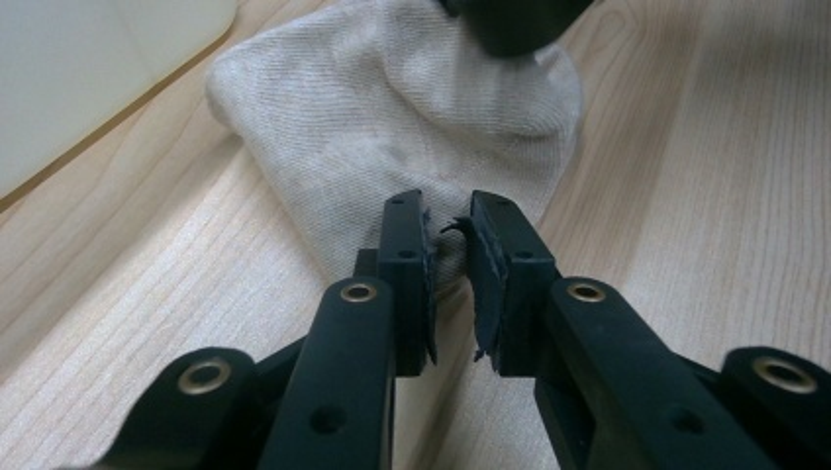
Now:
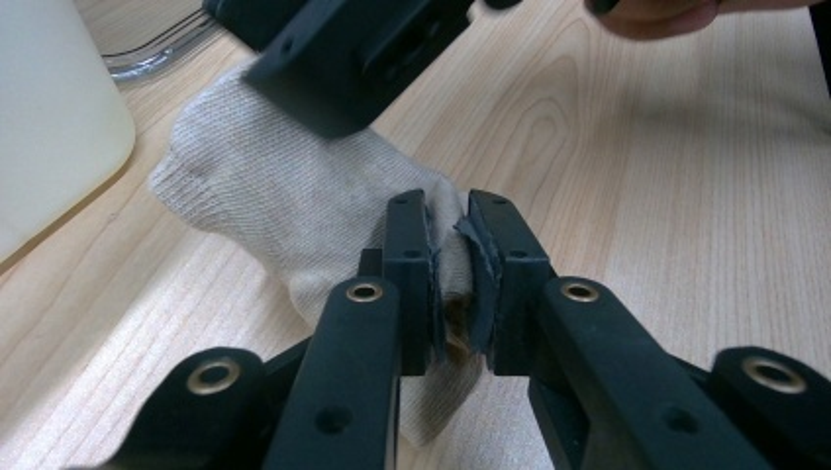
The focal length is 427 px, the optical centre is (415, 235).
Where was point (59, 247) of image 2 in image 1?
[179, 94]
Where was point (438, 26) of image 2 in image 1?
moved
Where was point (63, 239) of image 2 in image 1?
[181, 88]
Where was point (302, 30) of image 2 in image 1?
moved
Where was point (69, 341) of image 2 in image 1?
[197, 164]
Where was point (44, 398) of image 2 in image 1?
[183, 202]
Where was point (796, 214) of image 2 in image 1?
out of view
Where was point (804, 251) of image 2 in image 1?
out of view
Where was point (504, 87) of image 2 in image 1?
out of view
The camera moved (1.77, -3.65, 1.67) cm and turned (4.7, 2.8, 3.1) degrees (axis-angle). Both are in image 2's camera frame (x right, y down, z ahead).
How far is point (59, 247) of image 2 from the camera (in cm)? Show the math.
Same point in image 1: (179, 94)
Lens distortion: small
With the camera's turn undone = (179, 94) rotated by (-4.7, -2.8, -3.1) degrees = (150, 142)
Parallax in y = 142 − 247 = -105 px
Pixels from centre = 142 − 235 = -93 px
Depth = (focal length × move down − pixels from centre × move ahead) / parallax = (427 × (-3.65) − (-93) × 1.67) / (-105) = (-1558.55 − (-155.31)) / (-105) = -1403.24 / (-105) = 13.4 cm
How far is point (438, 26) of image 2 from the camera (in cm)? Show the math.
Same point in image 1: it moved, so can't triangulate
Depth ≈ 8.2 cm
